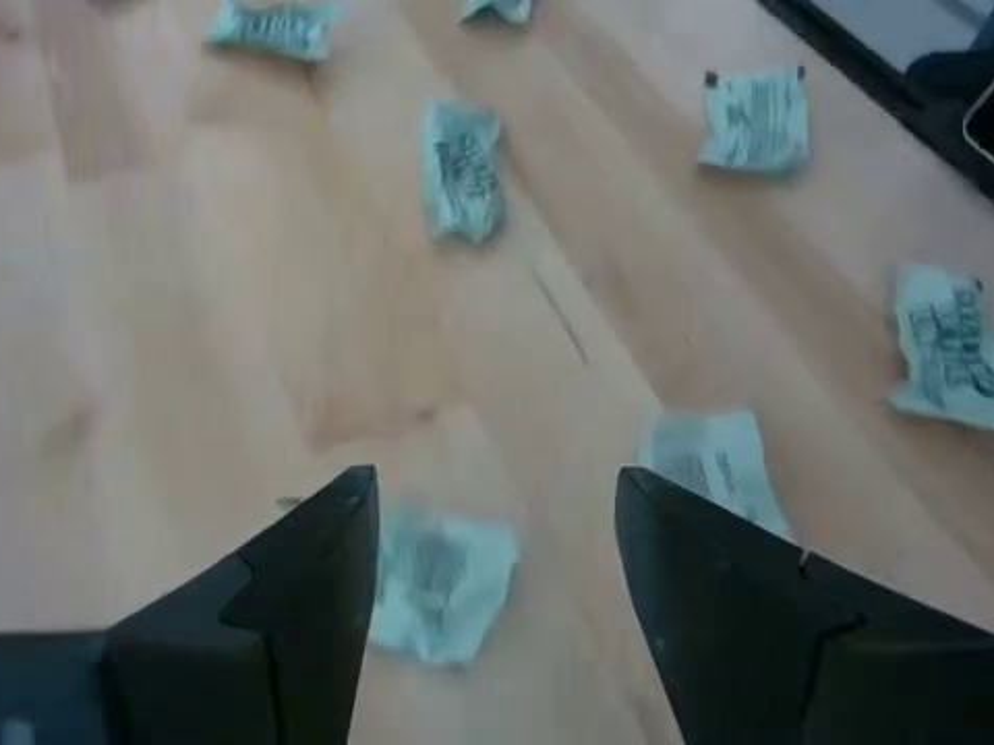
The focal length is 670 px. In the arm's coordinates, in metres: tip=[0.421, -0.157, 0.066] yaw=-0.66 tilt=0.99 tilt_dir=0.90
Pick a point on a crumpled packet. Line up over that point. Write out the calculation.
Crumpled packet: at (437, 584)
Spot straight below the gripper: (483, 589)
Gap right in the picture ≈ -0.011 m
Gap up in the picture ≈ 0.001 m
Picture right, in the arm's axes = (cos(yaw), sin(yaw)) = (cos(-0.66), sin(-0.66)) = (0.790, -0.613)
Picture up, in the arm's axes = (-sin(yaw), cos(yaw)) = (0.613, 0.790)
Move = gap right × picture right + gap up × picture up = -0.011 × (0.790, -0.613) + 0.001 × (0.613, 0.790) = (-0.008, 0.008) m
Goal = tip + move = (0.421, -0.157) + (-0.008, 0.008) = (0.413, -0.149) m
Length of the move = √((-0.008)² + 0.008²) = 0.011 m
Lined up before the move (within 0.02 m)? 0.011 < 0.02, so yes
